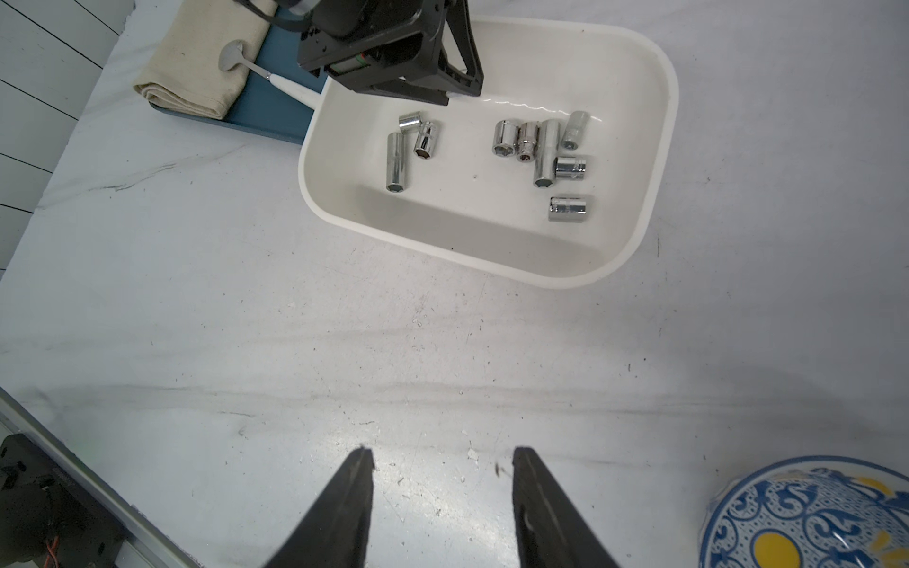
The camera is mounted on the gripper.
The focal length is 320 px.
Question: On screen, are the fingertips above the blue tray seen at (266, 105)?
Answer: no

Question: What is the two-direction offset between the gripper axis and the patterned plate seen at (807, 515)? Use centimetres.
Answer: right: 20.9 / down: 10.5

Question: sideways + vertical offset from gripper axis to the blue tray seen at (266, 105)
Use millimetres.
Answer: left: 202 / up: 96

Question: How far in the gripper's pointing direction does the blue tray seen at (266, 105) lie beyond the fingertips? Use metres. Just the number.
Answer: 0.338

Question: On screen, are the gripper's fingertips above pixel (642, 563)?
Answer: yes

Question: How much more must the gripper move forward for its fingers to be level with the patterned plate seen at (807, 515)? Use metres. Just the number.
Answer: 0.048

